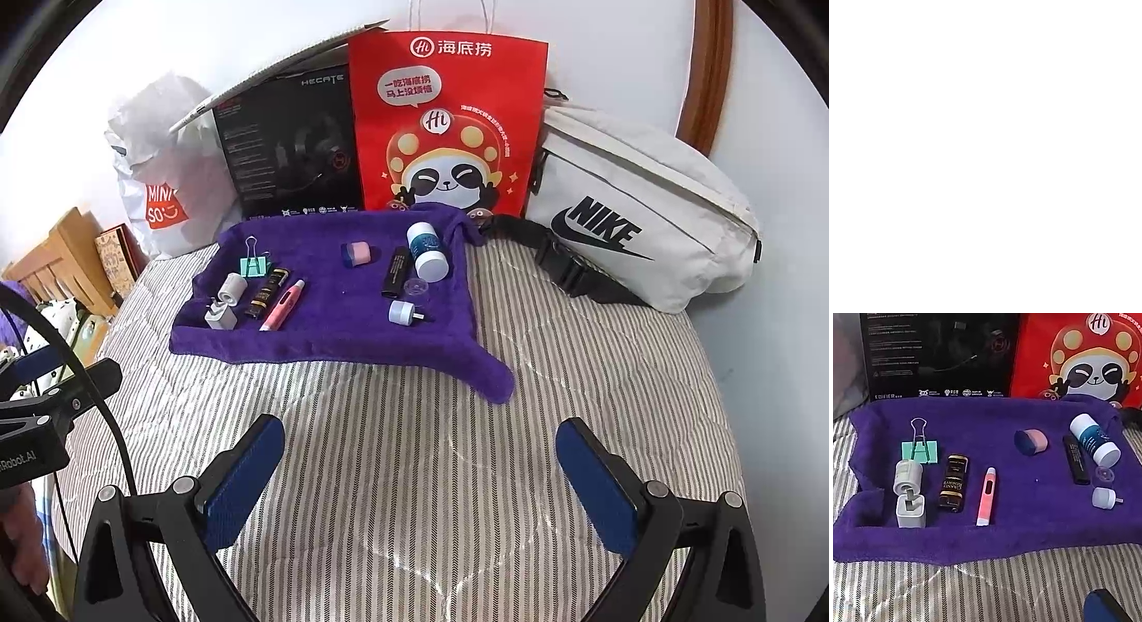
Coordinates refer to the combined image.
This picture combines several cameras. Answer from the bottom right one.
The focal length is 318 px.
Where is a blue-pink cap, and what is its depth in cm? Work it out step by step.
Pixel: (1031, 441)
Edge pixels: (1014, 442), (1048, 442)
Size in the image = 1048 − 1014 = 34 px
Actual size ≈ 4.3 cm
Depth = focal length × actual size ÷ size in the image = 318 × 4.3 ÷ 34 = 40.2 cm
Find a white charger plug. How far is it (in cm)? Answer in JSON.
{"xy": [911, 509], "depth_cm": 29.4}
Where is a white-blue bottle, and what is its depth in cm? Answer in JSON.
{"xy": [1094, 437], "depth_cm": 36.8}
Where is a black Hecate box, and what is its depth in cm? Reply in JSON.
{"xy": [939, 324], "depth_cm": 35.8}
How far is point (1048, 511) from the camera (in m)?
0.33
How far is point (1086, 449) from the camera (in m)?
0.39
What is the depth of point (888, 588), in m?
0.28
